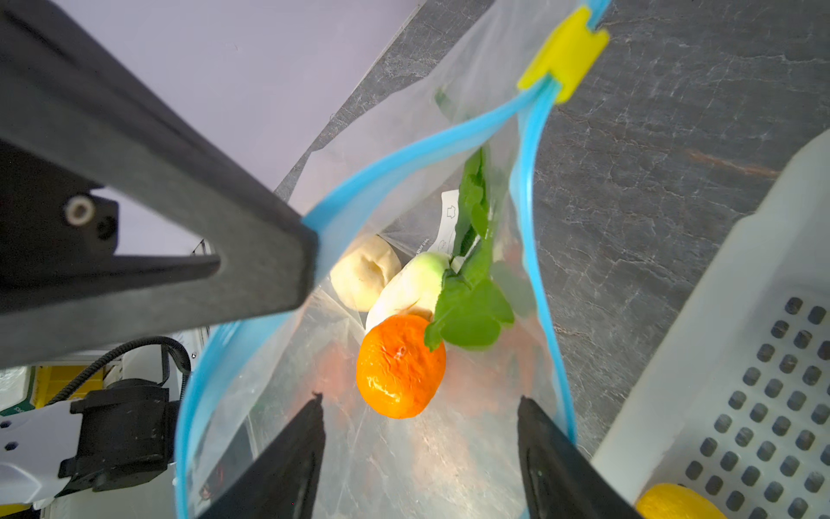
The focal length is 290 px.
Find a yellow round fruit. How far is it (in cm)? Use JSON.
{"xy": [670, 501], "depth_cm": 15.5}
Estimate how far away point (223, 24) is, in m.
0.38
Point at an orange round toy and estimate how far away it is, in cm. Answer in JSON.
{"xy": [399, 368], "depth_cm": 17.9}
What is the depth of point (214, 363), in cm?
6.8
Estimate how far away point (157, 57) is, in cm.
36.4
